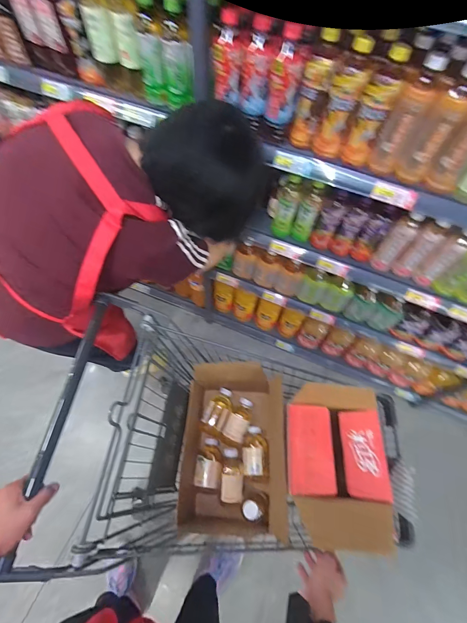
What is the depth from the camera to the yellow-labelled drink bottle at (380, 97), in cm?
61.6
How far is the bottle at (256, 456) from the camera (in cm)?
90.0
